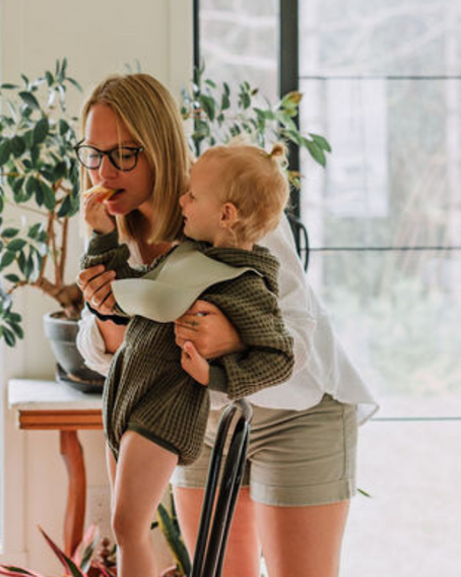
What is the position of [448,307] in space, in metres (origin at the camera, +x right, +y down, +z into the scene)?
(0.69, 0.06, 3.47)

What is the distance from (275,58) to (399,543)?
62.8 inches

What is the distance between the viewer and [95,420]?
283 cm

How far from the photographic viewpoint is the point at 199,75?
9.79 feet

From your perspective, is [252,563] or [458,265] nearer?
[252,563]

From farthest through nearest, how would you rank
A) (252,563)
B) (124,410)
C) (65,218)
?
(65,218), (252,563), (124,410)

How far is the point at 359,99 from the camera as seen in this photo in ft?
11.2

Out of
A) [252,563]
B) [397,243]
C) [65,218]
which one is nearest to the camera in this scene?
[252,563]

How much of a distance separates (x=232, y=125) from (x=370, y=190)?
0.61 metres

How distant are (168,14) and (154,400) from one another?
168 cm

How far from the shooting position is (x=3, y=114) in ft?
10.2

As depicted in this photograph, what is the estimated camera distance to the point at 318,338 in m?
2.12

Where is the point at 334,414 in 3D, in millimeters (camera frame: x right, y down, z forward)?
(197, 238, 2098)

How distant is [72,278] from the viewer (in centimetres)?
318

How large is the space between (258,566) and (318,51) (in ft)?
5.63

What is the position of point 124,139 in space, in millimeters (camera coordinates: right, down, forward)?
(-187, -262, 1911)

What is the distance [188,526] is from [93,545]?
86 cm

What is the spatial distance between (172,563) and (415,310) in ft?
3.53

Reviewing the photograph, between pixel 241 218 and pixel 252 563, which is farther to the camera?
pixel 252 563

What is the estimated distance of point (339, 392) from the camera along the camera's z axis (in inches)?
82.8

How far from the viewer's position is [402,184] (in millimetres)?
3430

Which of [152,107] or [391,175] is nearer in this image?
[152,107]

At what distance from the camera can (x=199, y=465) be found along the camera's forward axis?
2.14 meters
